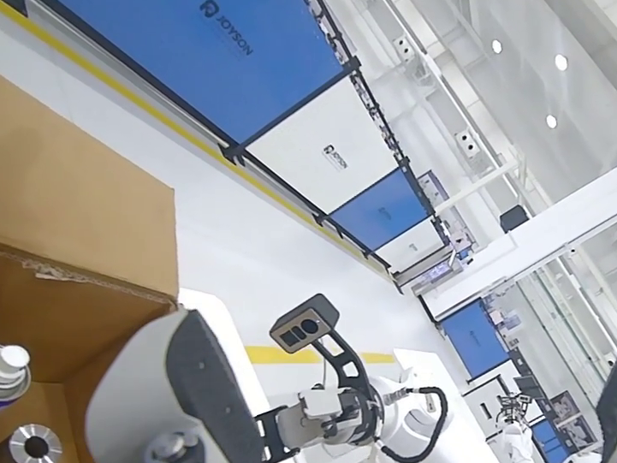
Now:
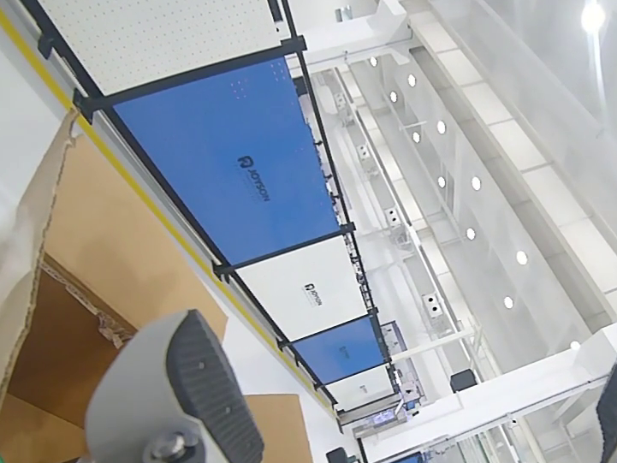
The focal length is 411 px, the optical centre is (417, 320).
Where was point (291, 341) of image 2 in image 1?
[328, 213]
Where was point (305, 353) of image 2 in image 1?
[345, 222]
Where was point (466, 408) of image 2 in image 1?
[521, 246]
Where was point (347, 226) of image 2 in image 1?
[352, 65]
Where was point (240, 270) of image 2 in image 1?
[251, 148]
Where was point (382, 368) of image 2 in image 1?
[427, 222]
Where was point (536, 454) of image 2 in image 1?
[597, 278]
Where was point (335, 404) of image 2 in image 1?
[389, 267]
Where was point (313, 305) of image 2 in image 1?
[339, 169]
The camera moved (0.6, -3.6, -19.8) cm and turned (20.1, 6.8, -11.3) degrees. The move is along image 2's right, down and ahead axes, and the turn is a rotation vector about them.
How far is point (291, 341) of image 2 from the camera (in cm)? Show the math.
Same point in image 1: (328, 213)
Lens distortion: small
Without the rotation = (328, 213) rotated by (-20.1, -6.8, 11.3) degrees = (288, 338)
Disparity in x = 288 − 291 = -3 px, too small to triangulate
Depth ≈ 465.1 cm
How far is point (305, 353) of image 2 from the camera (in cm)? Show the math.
Same point in image 1: (345, 222)
Lens distortion: small
Without the rotation = (345, 222) rotated by (-20.1, -6.8, 11.3) degrees = (303, 350)
Disparity in y = 350 − 353 = -3 px, too small to triangulate
Depth ≈ 496.6 cm
